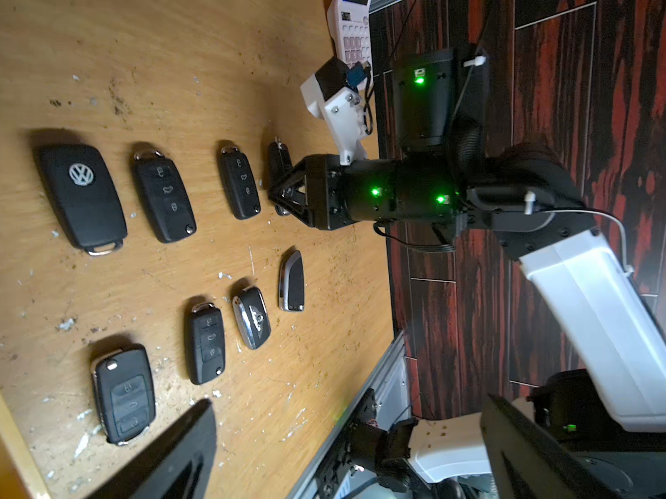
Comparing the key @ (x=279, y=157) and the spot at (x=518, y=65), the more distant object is the spot at (x=518, y=65).
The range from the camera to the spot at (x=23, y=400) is 18 cm.
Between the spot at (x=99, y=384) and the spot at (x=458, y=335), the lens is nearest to the spot at (x=99, y=384).
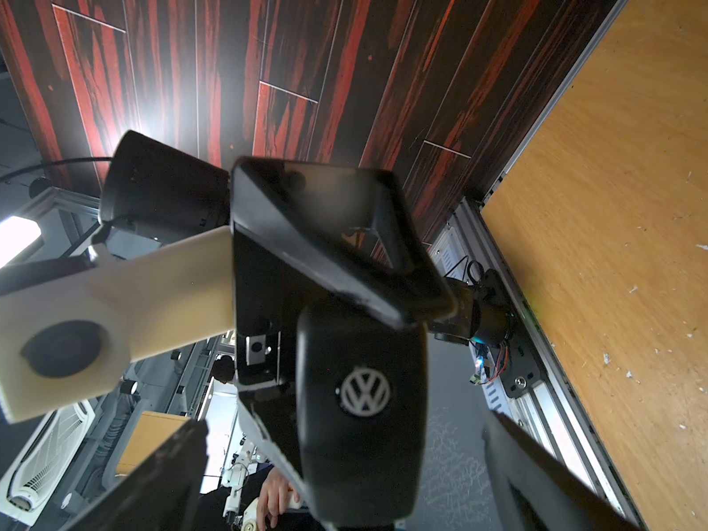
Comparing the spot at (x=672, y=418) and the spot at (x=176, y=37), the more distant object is the spot at (x=176, y=37).
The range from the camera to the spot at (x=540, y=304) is 45 cm.
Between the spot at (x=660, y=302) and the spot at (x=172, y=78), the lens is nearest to the spot at (x=660, y=302).
